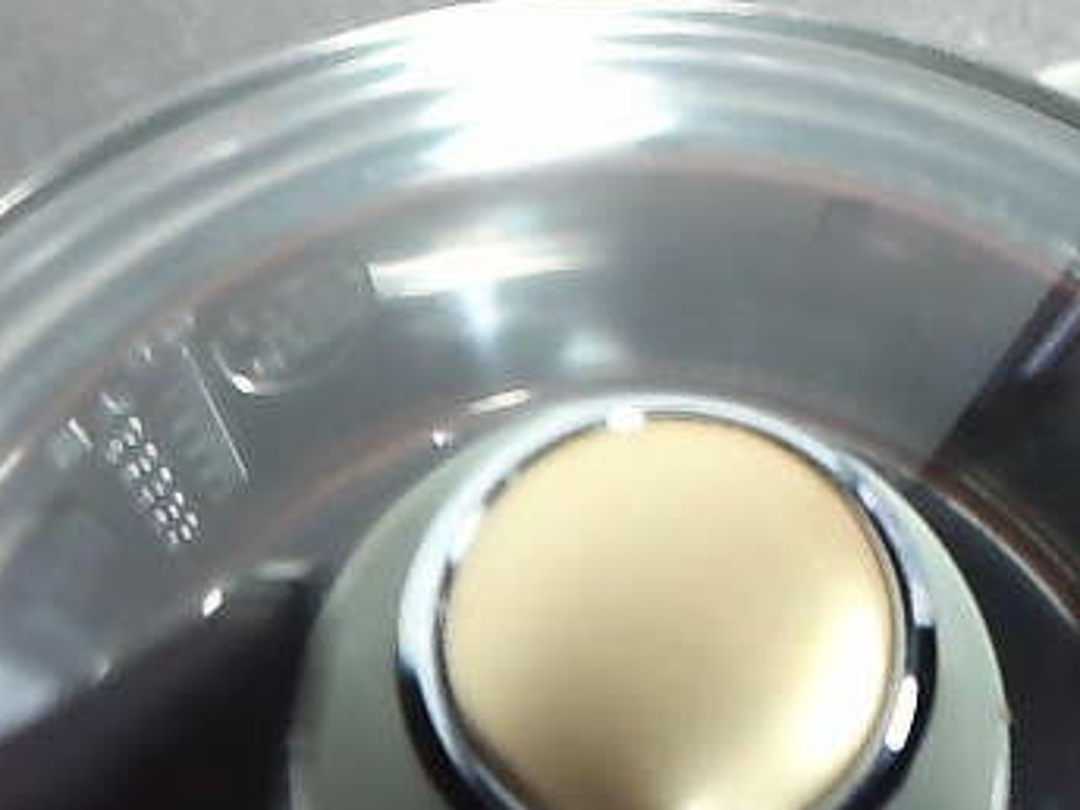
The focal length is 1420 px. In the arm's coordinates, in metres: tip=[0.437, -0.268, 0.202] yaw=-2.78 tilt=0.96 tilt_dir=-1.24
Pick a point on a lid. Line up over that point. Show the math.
Lid: pixel (183, 362)
Where the gripper would land: (703, 606)
Offset right in the picture ≈ -0.076 m
Offset up in the picture ≈ 0.063 m
Picture right, in the arm's axes = (cos(yaw), sin(yaw)) = (cos(-2.78), sin(-2.78)) = (-0.935, -0.354)
Picture up, in the arm's axes = (-sin(yaw), cos(yaw)) = (0.354, -0.935)
Move = offset right × picture right + offset up × picture up = -0.076 × (-0.935, -0.354) + 0.063 × (0.354, -0.935) = (0.093, -0.032) m
Target = tip + move = (0.437, -0.268) + (0.093, -0.032) = (0.530, -0.300) m
Distance to move = √(0.093² + (-0.032)²) = 0.098 m
Lined up before the move (within 0.02 m)? 0.098 ≥ 0.02, so no
